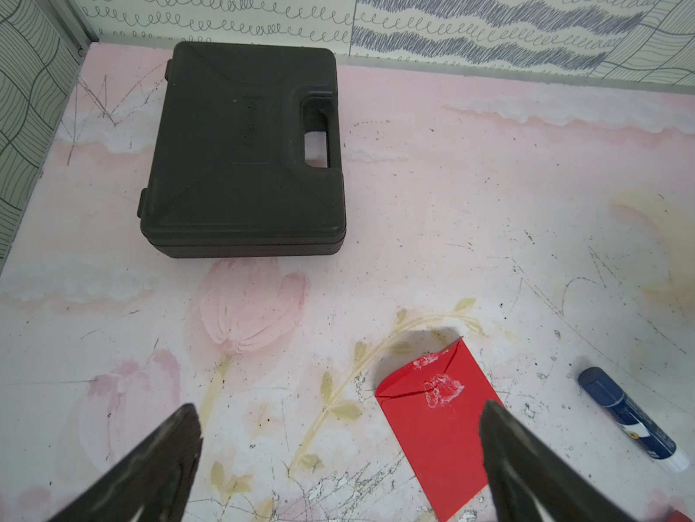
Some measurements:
In this image, the depth of the black moulded plastic case at column 243, row 148 is roughly 11.4 inches.
Laterally, the black moulded plastic case at column 243, row 148 lies away from the gripper tips by 3.7 inches to the left.
In the tool frame, the up-or-down offset from the tool line to the black moulded plastic case at column 243, row 148 is 1.7 inches up.
